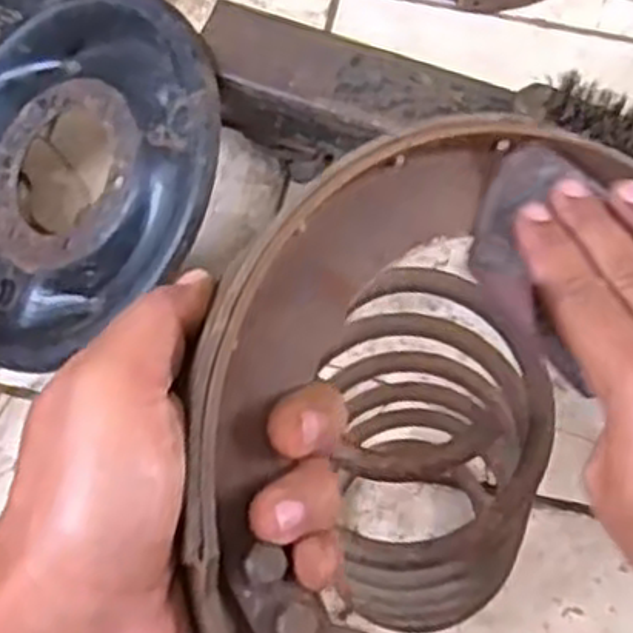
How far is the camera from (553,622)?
0.720 meters

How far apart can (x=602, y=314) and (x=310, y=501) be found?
109 mm

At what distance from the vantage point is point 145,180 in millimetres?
698

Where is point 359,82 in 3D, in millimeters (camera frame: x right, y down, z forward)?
(28, -155, 671)

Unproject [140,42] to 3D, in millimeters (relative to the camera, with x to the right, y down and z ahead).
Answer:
(-122, -192, 718)

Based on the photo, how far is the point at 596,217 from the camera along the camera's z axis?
354mm

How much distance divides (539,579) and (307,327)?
0.464m

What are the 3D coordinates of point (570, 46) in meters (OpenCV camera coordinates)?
(0.218, -0.231, 0.855)

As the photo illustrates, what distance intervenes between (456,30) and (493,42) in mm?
34

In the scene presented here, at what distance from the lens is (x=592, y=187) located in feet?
1.223

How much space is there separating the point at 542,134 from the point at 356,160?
0.074 m

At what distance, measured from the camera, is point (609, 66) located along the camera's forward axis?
33.48 inches

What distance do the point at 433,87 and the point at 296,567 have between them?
433mm

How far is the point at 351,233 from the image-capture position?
34.0 cm

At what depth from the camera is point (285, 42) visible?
0.690 meters

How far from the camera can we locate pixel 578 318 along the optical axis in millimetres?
328

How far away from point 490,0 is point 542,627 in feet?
1.647

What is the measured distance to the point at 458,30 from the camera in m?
0.862
